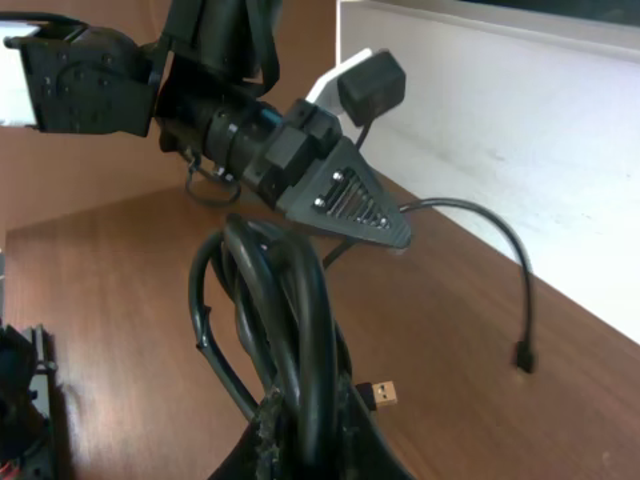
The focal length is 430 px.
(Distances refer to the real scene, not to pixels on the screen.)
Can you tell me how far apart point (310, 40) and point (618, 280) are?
82.3 centimetres

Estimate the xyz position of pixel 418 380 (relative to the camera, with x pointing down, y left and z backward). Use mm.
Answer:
(188, -131, -579)

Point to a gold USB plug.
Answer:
(386, 392)

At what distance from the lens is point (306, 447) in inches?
2.64

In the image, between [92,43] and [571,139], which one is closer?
[92,43]

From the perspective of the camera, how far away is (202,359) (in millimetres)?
616

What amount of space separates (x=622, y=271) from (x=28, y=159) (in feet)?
3.456

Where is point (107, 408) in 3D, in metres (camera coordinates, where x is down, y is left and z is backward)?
(0.217, 0.273, -0.555)

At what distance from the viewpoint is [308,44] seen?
1.043 meters

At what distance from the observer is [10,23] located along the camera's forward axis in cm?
26.4

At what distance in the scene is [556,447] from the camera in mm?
499

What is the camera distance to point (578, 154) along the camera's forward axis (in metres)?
0.615

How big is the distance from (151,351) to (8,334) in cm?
21.4

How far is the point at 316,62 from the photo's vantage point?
1.077m

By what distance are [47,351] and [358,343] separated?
456mm

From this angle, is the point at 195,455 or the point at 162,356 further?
the point at 162,356

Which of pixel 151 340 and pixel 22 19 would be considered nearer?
pixel 22 19

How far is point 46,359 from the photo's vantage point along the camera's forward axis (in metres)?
0.613
